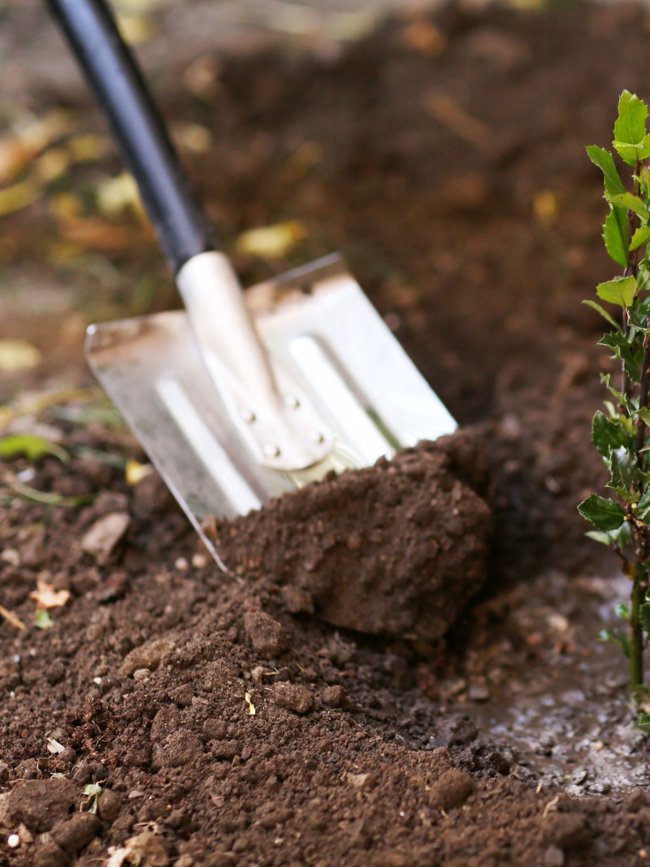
Which is more close to camera, the pebble at pixel <145, 657> or the yellow dried leaf at pixel <271, 239>?
The pebble.
What's the distance to the point at <541, 393> from the camera position?
38.2 inches.
As seen in the photo, which lies farther from the camera: the soil crumb at pixel <377, 540> or the point at <293, 11>?
The point at <293, 11>.
How far away does the point at <589, 267> sit from the point where this was shot?
41.3 inches.
